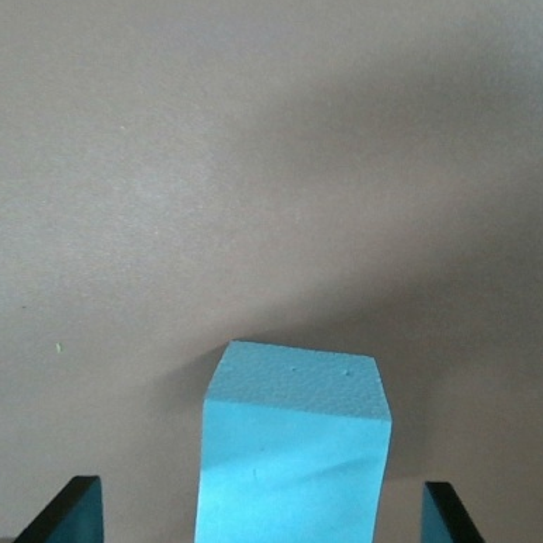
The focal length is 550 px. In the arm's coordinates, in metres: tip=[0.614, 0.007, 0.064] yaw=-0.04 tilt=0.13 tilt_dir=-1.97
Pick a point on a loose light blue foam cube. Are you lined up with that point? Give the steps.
Loose light blue foam cube: pixel (293, 466)
Going straight down, the gripper lands at: (267, 486)
Error right in the image: about 0.009 m
Error up in the image: about 0.007 m
Image right, in the arm's axes = (cos(yaw), sin(yaw)) = (cos(-0.04), sin(-0.04)) = (0.999, -0.040)
Image up, in the arm's axes = (-sin(yaw), cos(yaw)) = (0.040, 0.999)
Move = error right * image right + error up * image up = 0.009 * (0.999, -0.040) + 0.007 * (0.040, 0.999) = (0.009, 0.007) m
Goal = tip + move = (0.614, 0.007) + (0.009, 0.007) = (0.623, 0.014) m
Length of the move = sqrt(0.009^2 + 0.007^2) = 0.011 m
Lined up (within 0.02 m)? 0.011 < 0.02, so yes
